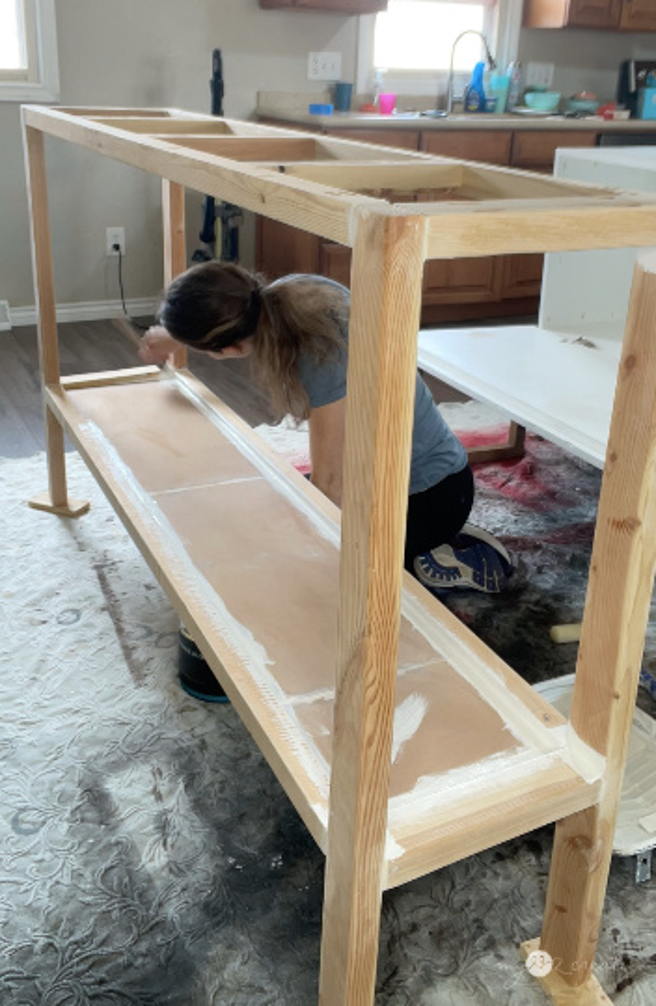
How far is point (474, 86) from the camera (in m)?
4.54
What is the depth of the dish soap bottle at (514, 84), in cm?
468.4
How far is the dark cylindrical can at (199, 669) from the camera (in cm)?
174.7
